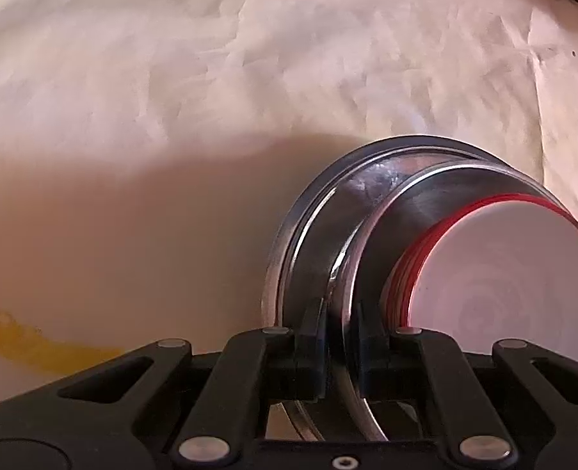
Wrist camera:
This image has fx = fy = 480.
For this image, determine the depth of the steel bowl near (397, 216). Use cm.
15.3
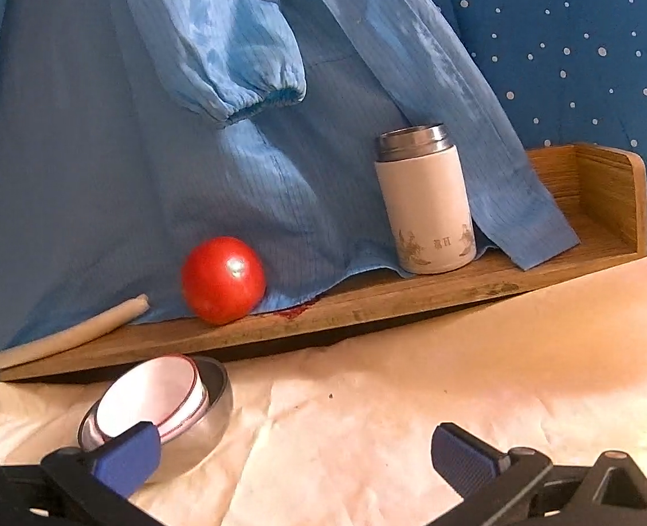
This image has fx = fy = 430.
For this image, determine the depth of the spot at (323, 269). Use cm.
37.8
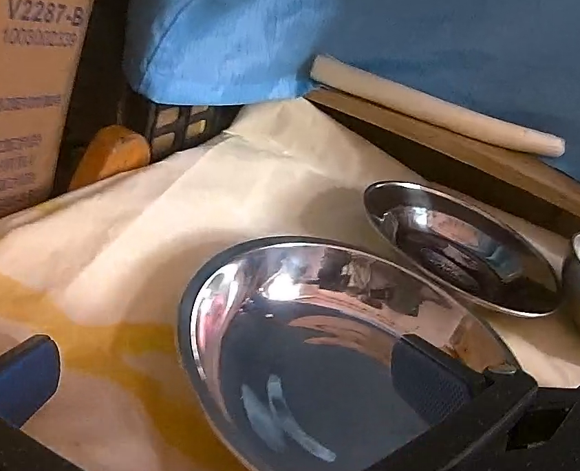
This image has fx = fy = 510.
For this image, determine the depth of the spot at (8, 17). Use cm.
17.6
